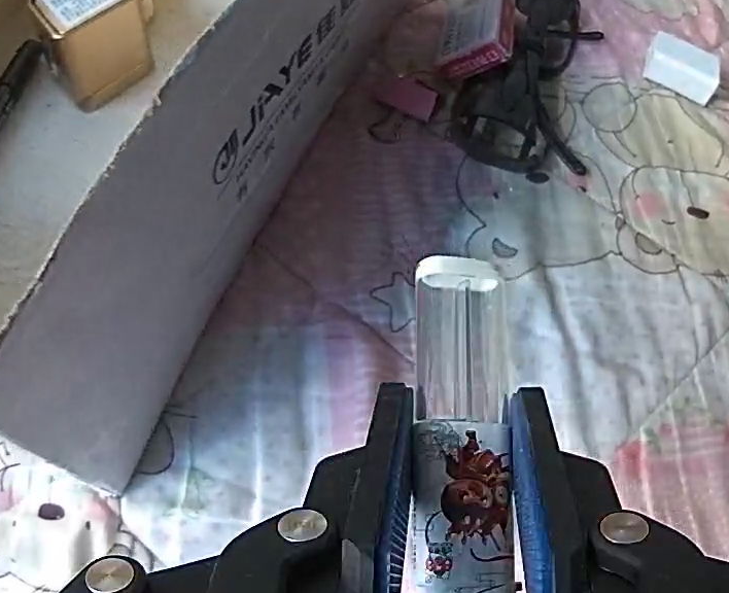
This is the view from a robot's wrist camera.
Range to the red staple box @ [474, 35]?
Roughly 29.1 centimeters.

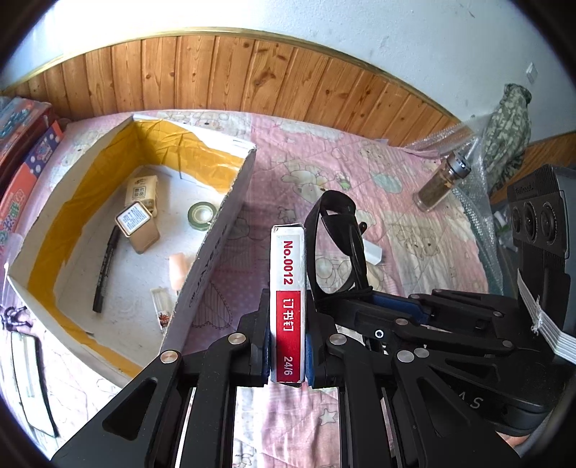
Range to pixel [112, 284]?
Roughly 23.8 centimeters.

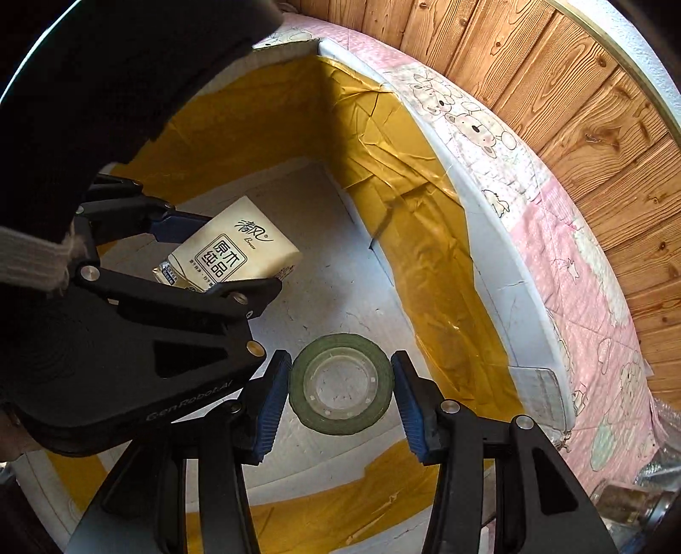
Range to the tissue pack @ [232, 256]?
Roughly 13.2 centimeters.

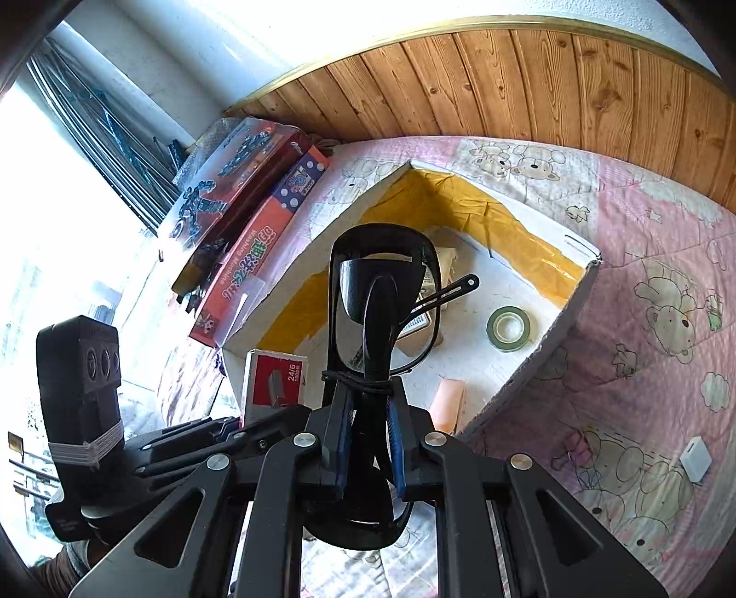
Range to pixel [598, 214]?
Roughly 26.3 centimeters.

